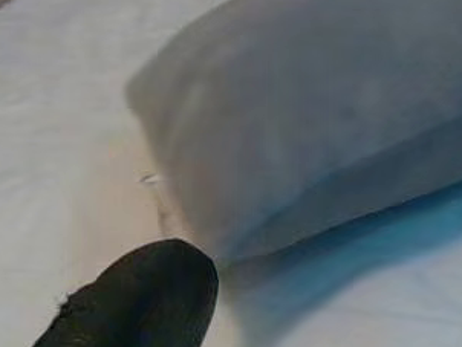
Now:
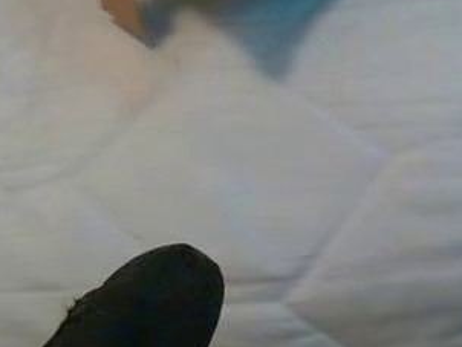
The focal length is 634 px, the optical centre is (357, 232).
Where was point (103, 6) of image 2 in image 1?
hidden
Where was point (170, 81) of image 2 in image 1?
hidden
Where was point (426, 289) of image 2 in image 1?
out of view
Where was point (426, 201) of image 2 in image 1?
out of view
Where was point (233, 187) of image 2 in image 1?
out of view
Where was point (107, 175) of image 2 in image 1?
out of view
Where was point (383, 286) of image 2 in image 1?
out of view
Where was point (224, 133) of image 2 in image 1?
out of view
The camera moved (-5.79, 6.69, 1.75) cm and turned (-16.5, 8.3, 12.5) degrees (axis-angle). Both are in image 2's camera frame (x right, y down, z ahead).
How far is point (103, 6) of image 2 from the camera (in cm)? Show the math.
Match in image 1: hidden, so can't triangulate
Estimated depth ≈ 37.1 cm
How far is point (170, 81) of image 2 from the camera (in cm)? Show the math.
Match in image 1: hidden, so can't triangulate
Estimated depth ≈ 33.5 cm
